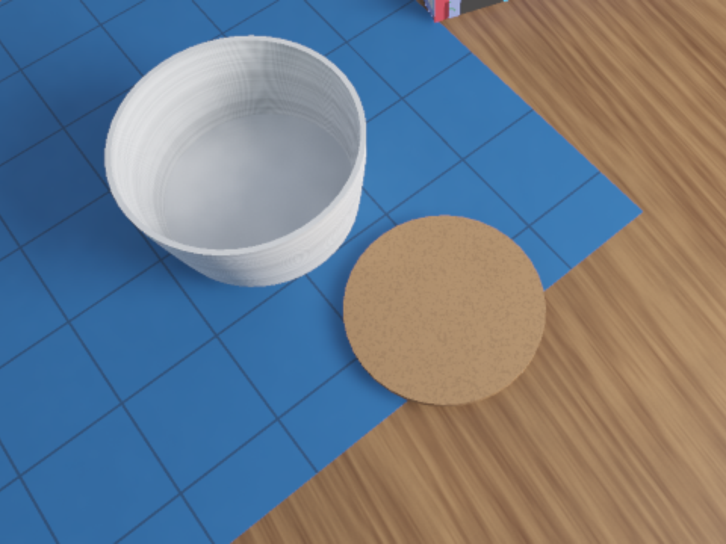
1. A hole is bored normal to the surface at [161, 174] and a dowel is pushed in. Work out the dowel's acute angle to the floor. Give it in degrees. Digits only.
11
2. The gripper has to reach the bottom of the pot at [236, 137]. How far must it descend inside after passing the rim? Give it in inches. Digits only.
2
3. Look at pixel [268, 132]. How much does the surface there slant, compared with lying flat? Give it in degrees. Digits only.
0
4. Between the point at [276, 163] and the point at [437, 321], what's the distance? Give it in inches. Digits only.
5
